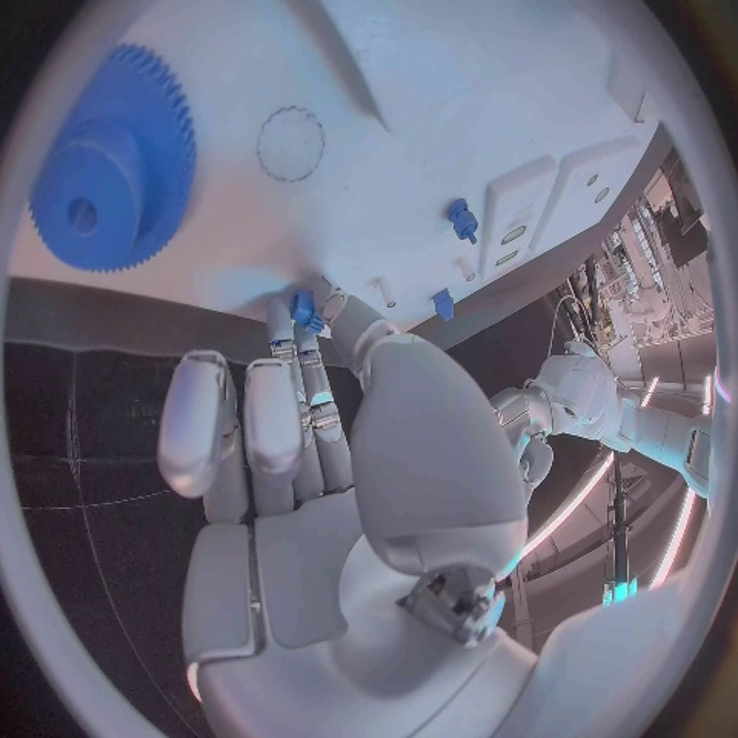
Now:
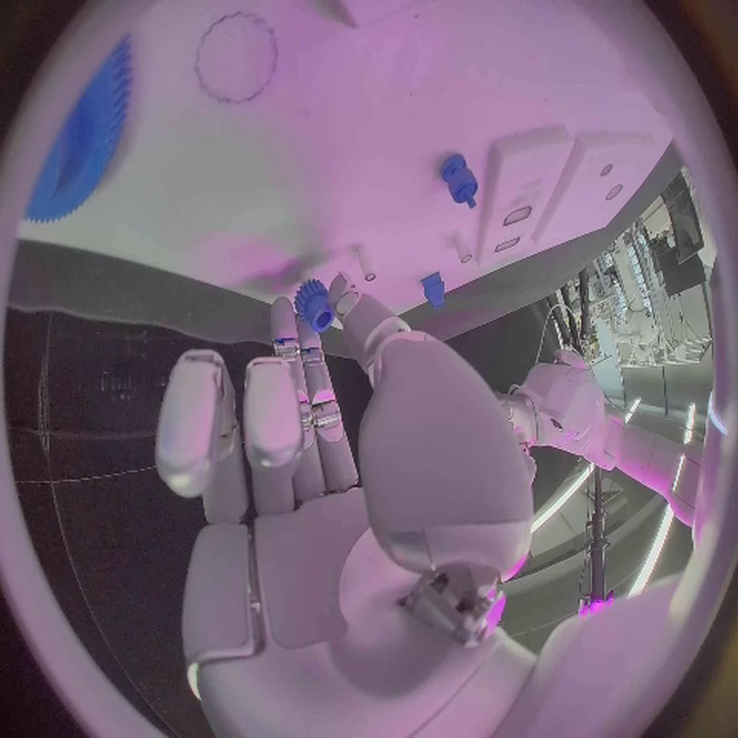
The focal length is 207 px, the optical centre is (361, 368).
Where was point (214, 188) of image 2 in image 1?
[265, 248]
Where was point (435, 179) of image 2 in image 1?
[442, 220]
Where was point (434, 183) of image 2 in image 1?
[440, 223]
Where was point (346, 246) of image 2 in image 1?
[369, 280]
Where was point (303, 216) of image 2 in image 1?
[336, 263]
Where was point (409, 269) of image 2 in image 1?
[421, 290]
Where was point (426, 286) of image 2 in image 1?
[436, 302]
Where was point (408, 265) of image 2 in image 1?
[420, 287]
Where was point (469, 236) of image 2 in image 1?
[473, 256]
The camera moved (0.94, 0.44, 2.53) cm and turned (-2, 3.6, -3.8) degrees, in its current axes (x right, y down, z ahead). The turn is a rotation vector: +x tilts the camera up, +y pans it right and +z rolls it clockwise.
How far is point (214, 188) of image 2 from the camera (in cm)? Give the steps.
Match in image 1: (265, 248)
Lens distortion: too large to triangulate
Estimated depth ≈ 5.7 cm
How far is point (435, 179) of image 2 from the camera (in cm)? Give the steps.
Match in image 1: (442, 220)
Lens distortion: too large to triangulate
Estimated depth ≈ 8.8 cm
